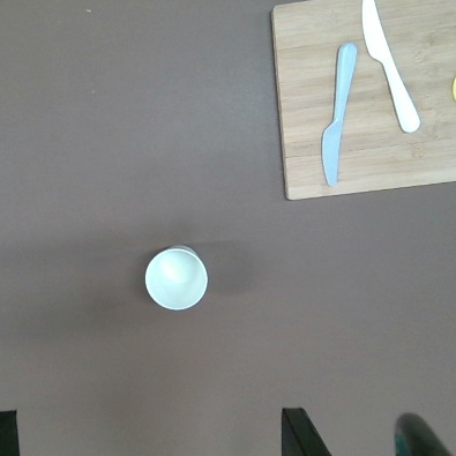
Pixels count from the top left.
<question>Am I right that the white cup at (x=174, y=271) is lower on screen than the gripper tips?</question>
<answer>No.</answer>
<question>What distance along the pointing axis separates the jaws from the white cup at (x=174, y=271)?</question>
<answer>0.416 meters.</answer>
